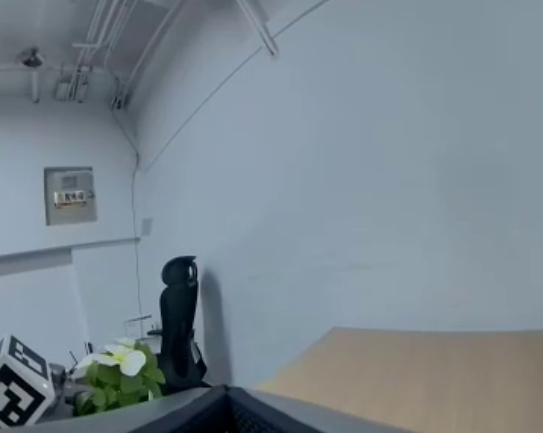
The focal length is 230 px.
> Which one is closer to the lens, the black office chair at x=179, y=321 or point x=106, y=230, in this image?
black office chair at x=179, y=321
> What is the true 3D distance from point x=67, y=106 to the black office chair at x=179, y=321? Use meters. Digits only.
2.313
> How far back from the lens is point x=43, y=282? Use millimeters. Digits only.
1215
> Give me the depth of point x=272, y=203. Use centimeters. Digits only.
106.0
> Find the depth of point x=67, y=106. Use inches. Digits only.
66.6
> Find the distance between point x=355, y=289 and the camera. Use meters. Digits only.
0.803
